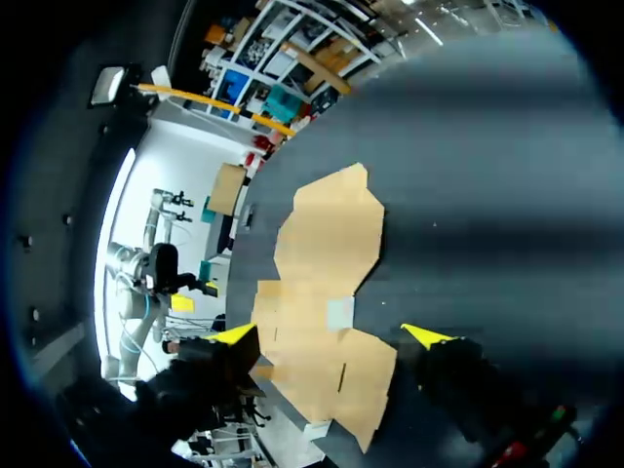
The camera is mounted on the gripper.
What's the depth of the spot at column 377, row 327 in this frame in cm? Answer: about 20.5 centimeters
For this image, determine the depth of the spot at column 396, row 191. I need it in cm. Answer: about 22.3 centimeters
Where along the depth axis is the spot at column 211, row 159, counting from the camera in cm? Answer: about 284.4 centimeters
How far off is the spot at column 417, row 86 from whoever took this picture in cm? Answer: about 21.4 centimeters
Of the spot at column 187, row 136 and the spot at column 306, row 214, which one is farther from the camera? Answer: the spot at column 187, row 136
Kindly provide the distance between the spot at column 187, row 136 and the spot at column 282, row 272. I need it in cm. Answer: about 374.2 centimeters
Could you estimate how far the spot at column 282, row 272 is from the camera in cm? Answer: about 39.3 centimeters
